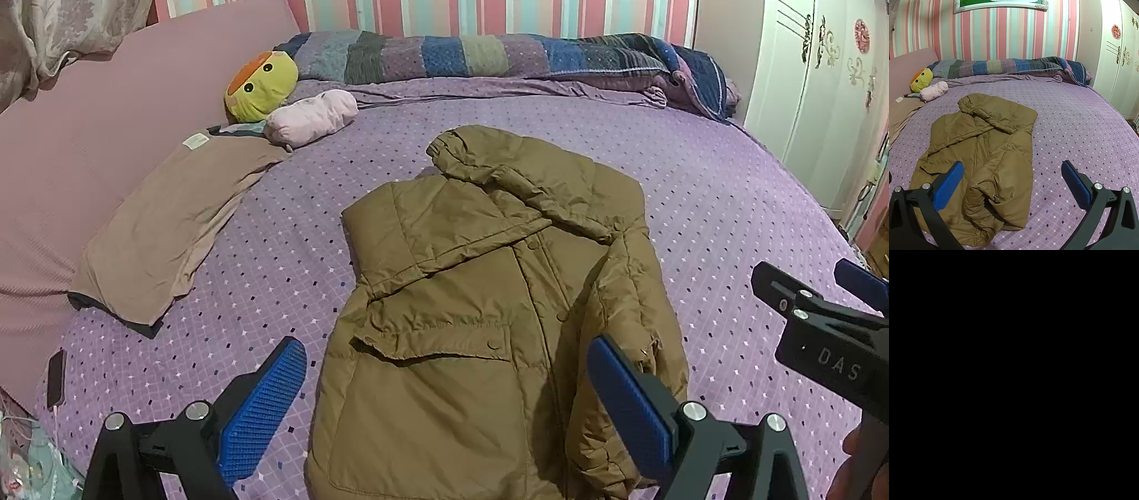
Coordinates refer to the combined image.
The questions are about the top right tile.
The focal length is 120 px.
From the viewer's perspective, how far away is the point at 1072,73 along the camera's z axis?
3.945ft

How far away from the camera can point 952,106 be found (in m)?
0.81

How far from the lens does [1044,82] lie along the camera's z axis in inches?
49.60

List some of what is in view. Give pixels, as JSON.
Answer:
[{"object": "white wardrobe", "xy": [1122, 67]}]

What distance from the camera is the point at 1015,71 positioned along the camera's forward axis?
1.25 m

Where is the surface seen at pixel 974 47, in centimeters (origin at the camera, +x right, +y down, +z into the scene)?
(-60.1, -120.0, 146.0)

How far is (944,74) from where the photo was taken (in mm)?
1167

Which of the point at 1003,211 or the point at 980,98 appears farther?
the point at 980,98

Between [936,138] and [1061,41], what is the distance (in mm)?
2018

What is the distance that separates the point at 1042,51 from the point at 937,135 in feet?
5.91

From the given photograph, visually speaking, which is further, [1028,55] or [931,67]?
[1028,55]

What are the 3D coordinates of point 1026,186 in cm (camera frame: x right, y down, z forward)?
(3.6, 17.7, 30.8)

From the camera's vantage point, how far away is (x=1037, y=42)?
57.40 inches

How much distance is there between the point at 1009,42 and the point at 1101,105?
1479 mm

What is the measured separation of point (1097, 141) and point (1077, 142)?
147mm

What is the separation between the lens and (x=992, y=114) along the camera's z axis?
1.952 feet

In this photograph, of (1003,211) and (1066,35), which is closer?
(1003,211)

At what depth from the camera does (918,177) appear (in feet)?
1.01
